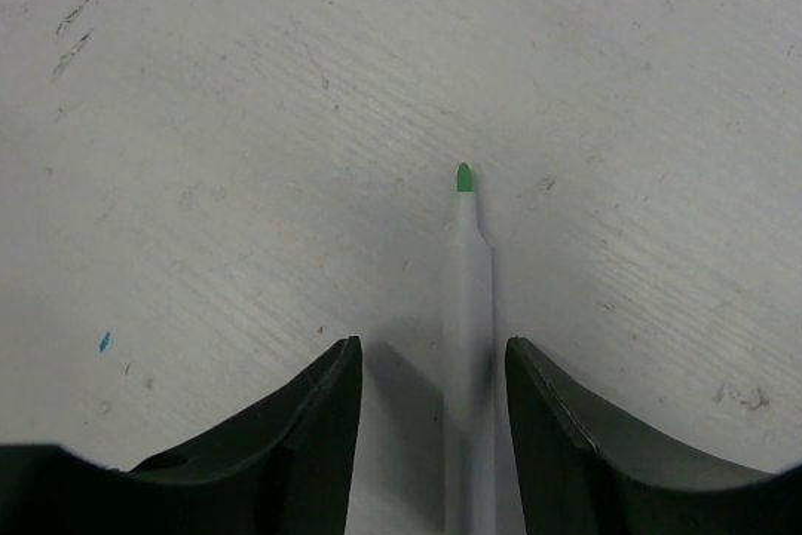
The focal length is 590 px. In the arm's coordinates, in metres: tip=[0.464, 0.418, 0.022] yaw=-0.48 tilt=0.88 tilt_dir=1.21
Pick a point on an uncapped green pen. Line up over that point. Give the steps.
Uncapped green pen: at (470, 289)
Spot straight below the gripper: (435, 320)
Gap right in the picture: about 0.009 m
Gap up in the picture: about 0.008 m
Picture right, in the arm's axes = (cos(yaw), sin(yaw)) = (cos(-0.48), sin(-0.48)) = (0.887, -0.462)
Picture up, in the arm's axes = (-sin(yaw), cos(yaw)) = (0.462, 0.887)
Move = gap right * picture right + gap up * picture up = 0.009 * (0.887, -0.462) + 0.008 * (0.462, 0.887) = (0.012, 0.003) m
Target = tip + move = (0.464, 0.418) + (0.012, 0.003) = (0.476, 0.421) m
Distance to move = sqrt(0.012^2 + 0.003^2) = 0.012 m
Already lined up (within 0.02 m)? 0.012 < 0.02, so yes
